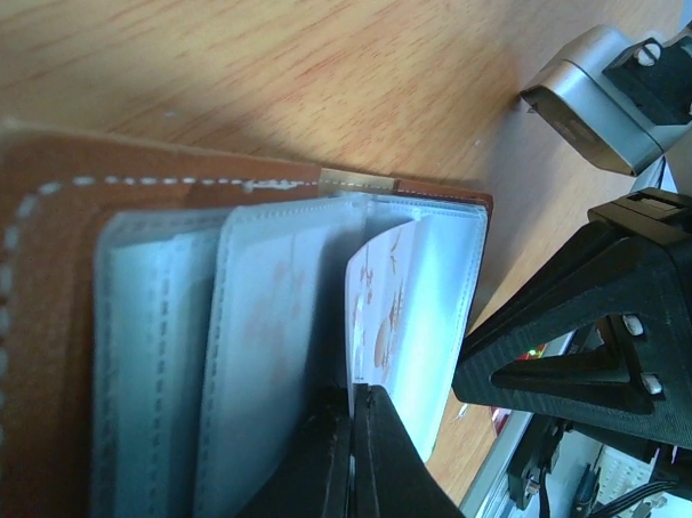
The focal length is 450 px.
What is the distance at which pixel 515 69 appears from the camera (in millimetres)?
155

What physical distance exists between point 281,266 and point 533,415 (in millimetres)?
301

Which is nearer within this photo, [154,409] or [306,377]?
[154,409]

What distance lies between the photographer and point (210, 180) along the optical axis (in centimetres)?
7.3

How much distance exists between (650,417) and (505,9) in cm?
13.7

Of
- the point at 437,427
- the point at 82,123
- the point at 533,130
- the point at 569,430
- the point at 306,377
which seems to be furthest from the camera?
the point at 569,430

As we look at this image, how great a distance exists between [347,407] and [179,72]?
0.063 meters

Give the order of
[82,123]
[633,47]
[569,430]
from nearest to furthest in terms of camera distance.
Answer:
[82,123] → [633,47] → [569,430]

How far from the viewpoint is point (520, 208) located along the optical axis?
195 mm

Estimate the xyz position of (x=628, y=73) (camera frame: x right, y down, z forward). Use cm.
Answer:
(7.6, -5.0, 11.8)

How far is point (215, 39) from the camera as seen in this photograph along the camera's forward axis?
0.071 meters

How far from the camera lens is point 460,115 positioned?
136mm

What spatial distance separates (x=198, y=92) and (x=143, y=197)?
0.020m

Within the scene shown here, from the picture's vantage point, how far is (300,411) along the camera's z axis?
0.308 feet

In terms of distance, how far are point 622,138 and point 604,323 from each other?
0.070m

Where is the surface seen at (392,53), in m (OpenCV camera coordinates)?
(0.011, -0.048, 0.104)

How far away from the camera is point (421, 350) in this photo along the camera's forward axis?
0.145 metres

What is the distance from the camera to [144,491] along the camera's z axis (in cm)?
6.6

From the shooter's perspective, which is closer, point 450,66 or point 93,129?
point 93,129

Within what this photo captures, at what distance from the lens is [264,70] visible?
0.079m

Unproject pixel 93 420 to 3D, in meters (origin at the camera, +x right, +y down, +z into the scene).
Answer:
(-0.035, 0.022, 0.062)

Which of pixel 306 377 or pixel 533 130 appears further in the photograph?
pixel 533 130

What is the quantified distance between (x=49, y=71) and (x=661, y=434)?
179 mm
